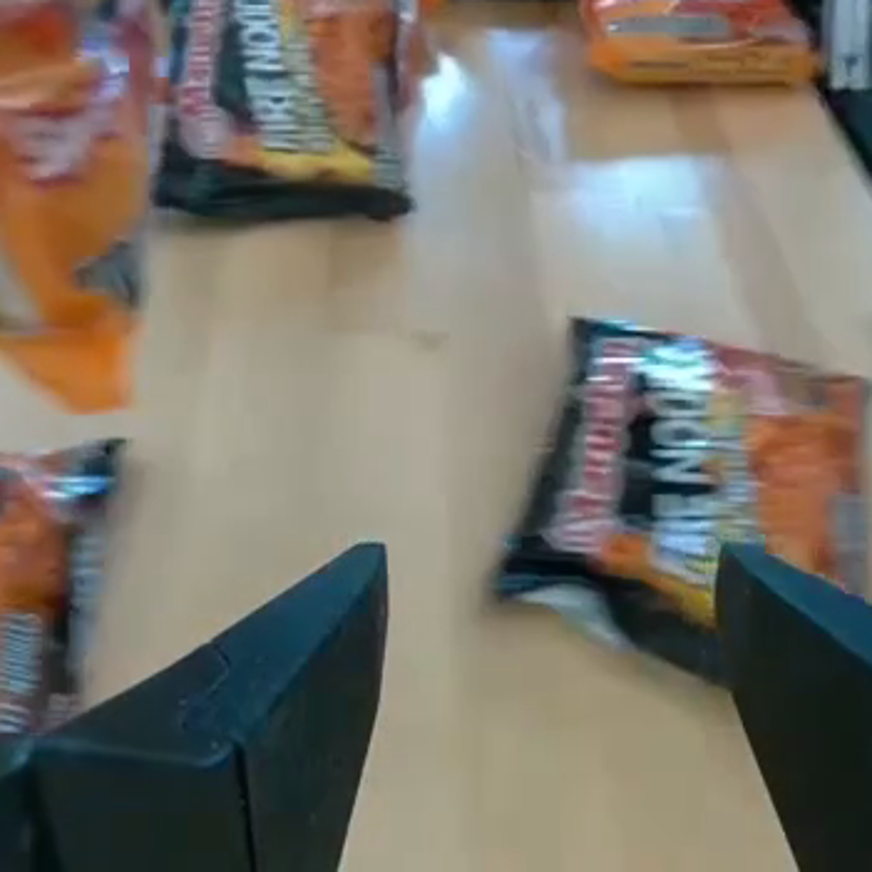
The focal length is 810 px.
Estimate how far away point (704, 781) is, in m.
0.235
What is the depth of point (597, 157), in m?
0.424
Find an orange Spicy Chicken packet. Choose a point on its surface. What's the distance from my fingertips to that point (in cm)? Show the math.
Where the fingertips would meet: pixel (548, 574), depth ≈ 11.0 cm
Orange Spicy Chicken packet: pixel (679, 28), depth ≈ 44.8 cm
Ahead = object depth - fingertip depth = 44.8 - 11.0 = 33.8 cm
Right of the fingertips ≈ 10.5 cm
Down from the fingertips ≈ -24.6 cm
Total distance = √(ahead² + right² + down²) = √(33.8² + 10.5² + (-24.6)²) = 43.1 cm
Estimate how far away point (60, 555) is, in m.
0.247
